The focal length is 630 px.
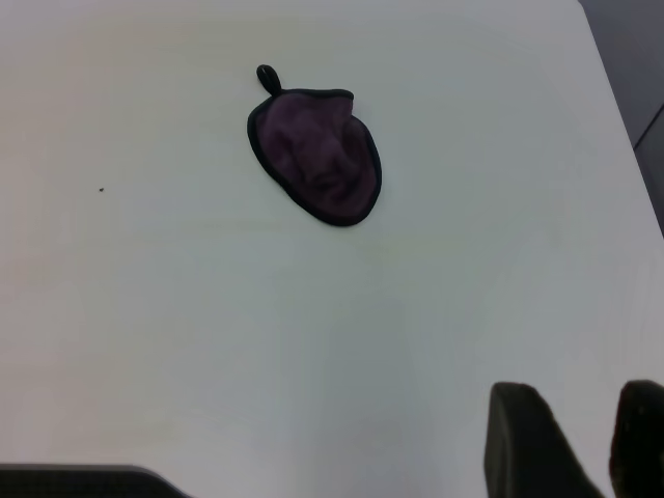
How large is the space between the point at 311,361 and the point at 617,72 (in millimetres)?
942

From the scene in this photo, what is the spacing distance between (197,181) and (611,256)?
0.389 m

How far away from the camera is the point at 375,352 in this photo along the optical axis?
1.689 feet

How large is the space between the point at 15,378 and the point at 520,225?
449mm

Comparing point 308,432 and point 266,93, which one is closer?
point 308,432

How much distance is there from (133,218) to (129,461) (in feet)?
0.696

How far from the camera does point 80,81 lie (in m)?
0.644

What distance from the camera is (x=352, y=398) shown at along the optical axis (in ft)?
1.616

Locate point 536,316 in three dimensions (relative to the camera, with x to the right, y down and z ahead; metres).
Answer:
(0.181, 0.054, 0.546)

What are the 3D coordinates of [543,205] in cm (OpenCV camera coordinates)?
(20.9, -4.7, 61.1)

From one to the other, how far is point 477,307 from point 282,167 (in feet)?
0.722

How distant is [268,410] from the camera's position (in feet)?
1.582

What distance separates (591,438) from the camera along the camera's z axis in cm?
49.3

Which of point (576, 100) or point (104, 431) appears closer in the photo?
point (104, 431)

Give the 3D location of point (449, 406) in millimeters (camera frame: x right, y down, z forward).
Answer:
(97, 119, 497)

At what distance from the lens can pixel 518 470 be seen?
9.0 cm

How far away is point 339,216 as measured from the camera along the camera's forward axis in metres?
0.572

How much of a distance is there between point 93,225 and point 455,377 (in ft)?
1.098

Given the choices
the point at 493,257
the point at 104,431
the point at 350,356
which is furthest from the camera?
the point at 493,257

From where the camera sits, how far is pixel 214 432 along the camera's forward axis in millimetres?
470

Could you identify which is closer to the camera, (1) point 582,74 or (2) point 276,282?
(2) point 276,282

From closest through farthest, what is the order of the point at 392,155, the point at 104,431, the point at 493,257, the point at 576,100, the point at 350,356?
the point at 104,431
the point at 350,356
the point at 493,257
the point at 392,155
the point at 576,100

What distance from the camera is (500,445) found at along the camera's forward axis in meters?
0.100
